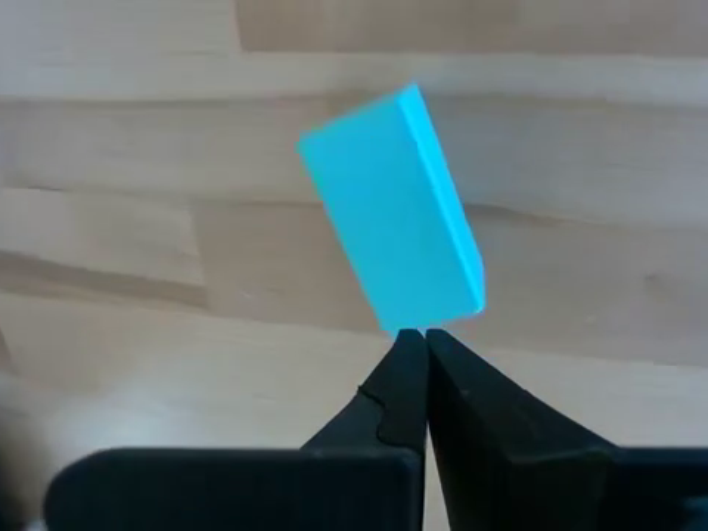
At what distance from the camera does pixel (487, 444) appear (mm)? roughly 61 millimetres
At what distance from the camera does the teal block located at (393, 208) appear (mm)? roughly 116 millimetres
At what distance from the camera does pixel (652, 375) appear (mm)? roughly 155 millimetres
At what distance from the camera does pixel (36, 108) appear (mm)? roughly 169 millimetres
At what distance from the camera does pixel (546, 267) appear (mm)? roughly 149 millimetres
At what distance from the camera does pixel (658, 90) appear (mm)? roughly 123 millimetres
